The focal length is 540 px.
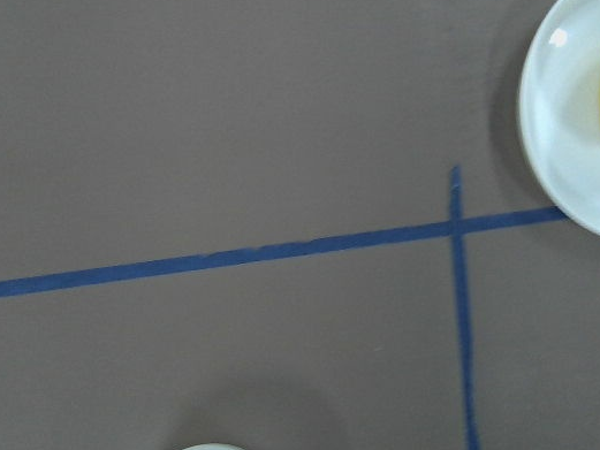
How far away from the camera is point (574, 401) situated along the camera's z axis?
0.37 metres

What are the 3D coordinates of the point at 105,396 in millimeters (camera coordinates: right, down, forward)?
(-123, 109, 338)

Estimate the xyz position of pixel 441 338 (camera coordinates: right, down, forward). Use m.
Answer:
(0.096, 0.077, 0.361)

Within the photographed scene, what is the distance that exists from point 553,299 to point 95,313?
30.7 cm

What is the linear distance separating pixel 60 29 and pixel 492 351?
35.0cm

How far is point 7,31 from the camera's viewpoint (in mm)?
328

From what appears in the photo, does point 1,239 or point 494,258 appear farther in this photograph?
point 494,258

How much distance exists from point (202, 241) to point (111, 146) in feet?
0.27

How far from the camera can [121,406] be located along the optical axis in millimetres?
339

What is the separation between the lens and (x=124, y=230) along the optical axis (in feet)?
1.11

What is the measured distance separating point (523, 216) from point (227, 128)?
0.682ft

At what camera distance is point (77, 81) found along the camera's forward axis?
0.33m

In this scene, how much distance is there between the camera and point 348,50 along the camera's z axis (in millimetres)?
349

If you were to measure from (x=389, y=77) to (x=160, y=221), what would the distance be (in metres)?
0.17

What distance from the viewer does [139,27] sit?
337 mm

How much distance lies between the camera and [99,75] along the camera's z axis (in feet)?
1.10

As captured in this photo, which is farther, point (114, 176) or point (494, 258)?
point (494, 258)

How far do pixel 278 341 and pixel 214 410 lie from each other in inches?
2.37

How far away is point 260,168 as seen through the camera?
0.35 meters

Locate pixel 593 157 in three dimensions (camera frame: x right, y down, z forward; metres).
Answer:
(0.199, -0.046, 0.362)

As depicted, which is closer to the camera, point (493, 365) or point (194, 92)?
point (194, 92)
